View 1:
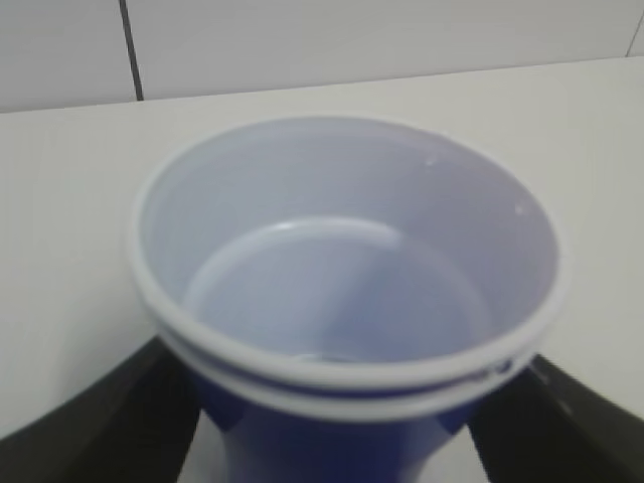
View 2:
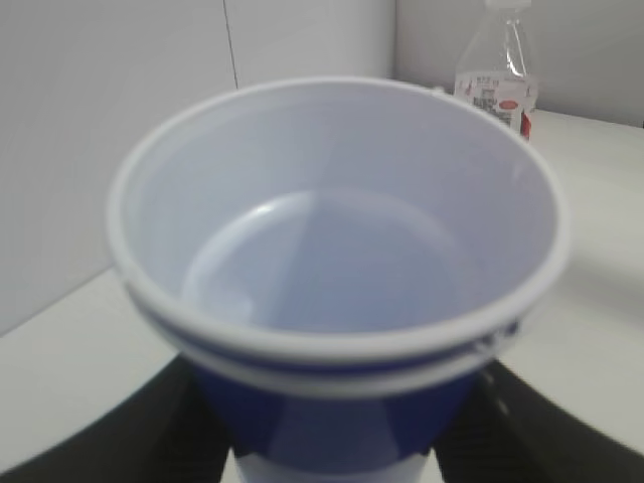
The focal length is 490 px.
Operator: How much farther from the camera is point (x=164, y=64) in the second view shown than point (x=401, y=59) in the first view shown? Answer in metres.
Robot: 0.080 meters
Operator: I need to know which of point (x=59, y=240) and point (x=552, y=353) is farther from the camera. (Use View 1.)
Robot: point (x=59, y=240)
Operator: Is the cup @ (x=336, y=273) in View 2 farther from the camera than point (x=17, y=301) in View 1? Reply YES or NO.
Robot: NO
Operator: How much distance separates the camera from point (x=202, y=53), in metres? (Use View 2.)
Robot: approximately 0.459 meters
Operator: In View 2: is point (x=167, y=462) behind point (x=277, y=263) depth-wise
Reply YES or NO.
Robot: NO
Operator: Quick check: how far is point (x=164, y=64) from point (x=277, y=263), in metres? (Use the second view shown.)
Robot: approximately 0.360 meters
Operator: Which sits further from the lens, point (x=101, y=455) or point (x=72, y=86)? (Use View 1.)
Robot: point (x=72, y=86)
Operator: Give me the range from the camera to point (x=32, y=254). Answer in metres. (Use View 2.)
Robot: approximately 0.380 meters
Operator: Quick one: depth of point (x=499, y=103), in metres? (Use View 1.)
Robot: approximately 0.317 meters
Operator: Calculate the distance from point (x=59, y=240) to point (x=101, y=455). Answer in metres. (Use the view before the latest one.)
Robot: approximately 0.144 meters
